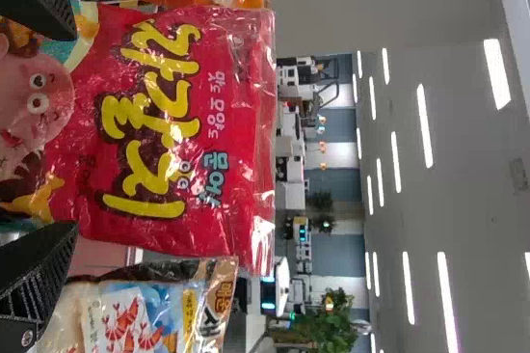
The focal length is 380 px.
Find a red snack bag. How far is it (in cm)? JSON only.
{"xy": [130, 130], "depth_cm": 19.9}
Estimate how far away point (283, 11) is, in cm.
194.9
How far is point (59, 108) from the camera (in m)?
0.19
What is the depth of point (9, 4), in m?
0.12
